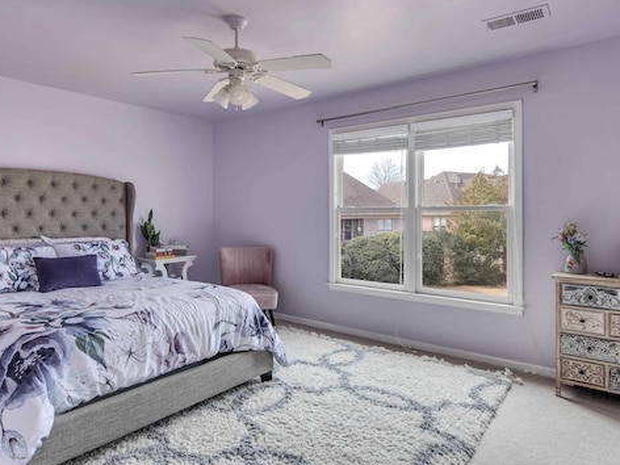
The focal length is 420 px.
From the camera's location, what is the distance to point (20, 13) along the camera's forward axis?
232cm

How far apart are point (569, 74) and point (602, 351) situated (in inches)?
74.2

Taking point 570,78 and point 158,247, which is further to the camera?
point 158,247

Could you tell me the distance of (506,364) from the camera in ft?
11.2

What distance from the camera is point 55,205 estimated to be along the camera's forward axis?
12.3ft

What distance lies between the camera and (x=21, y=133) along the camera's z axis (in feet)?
11.6

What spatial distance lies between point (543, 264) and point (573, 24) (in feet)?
5.35

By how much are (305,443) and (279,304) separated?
8.65 feet

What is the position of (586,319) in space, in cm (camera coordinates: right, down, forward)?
(173, 55, 278)

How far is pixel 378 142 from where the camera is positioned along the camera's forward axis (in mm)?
4060

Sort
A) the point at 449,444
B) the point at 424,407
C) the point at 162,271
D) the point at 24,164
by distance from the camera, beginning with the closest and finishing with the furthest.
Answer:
the point at 449,444 → the point at 424,407 → the point at 24,164 → the point at 162,271

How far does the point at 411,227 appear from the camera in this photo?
3899 mm

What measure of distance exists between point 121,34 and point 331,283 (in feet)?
9.38

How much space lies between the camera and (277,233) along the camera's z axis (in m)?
4.73

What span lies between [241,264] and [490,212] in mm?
2562

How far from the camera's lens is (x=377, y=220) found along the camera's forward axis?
4144mm

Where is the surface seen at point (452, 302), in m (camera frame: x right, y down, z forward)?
(1.18, 0.59, 3.62)

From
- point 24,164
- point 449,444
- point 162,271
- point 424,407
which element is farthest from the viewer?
point 162,271

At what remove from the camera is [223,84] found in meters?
2.61

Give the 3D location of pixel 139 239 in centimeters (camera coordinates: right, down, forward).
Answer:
(-187, 8, 452)

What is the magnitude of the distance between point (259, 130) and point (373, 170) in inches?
58.5

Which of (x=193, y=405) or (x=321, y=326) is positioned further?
(x=321, y=326)

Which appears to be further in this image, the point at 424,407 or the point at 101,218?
the point at 101,218
